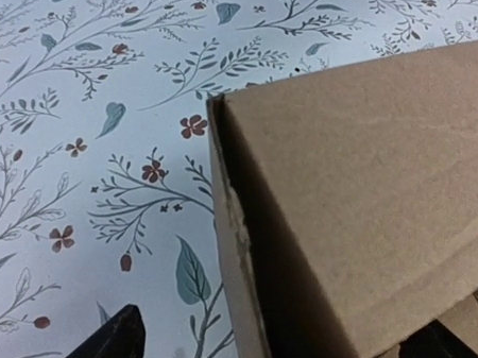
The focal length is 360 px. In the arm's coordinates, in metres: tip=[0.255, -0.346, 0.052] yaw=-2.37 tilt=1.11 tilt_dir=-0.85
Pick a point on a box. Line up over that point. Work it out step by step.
Box: pixel (379, 185)
Where the gripper would land: (273, 330)
Error right in the picture ≈ 0.015 m
Error up in the picture ≈ 0.018 m
Picture right, in the arm's axes = (cos(yaw), sin(yaw)) = (cos(-2.37), sin(-2.37)) = (-0.717, -0.697)
Picture up, in the arm's axes = (-sin(yaw), cos(yaw)) = (0.697, -0.717)
Move = error right * picture right + error up * picture up = 0.015 * (-0.717, -0.697) + 0.018 * (0.697, -0.717) = (0.002, -0.023) m
Target = tip + move = (0.255, -0.346) + (0.002, -0.023) = (0.257, -0.369) m
Distance to move = sqrt(0.002^2 + (-0.023)^2) = 0.023 m
Lined up before moving (within 0.02 m)? 0.023 >= 0.02, so no
